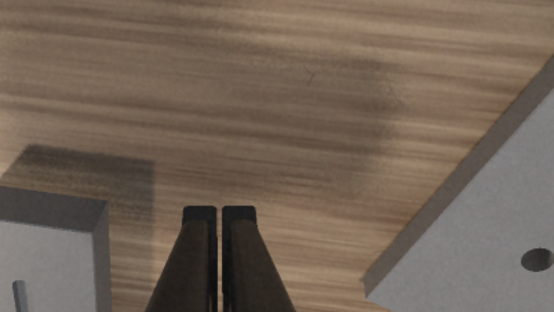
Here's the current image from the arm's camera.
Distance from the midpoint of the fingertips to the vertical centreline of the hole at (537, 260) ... 11.1 centimetres
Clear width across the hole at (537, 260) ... 1.0 centimetres
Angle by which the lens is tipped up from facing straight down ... 35 degrees
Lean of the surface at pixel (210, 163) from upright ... 90 degrees
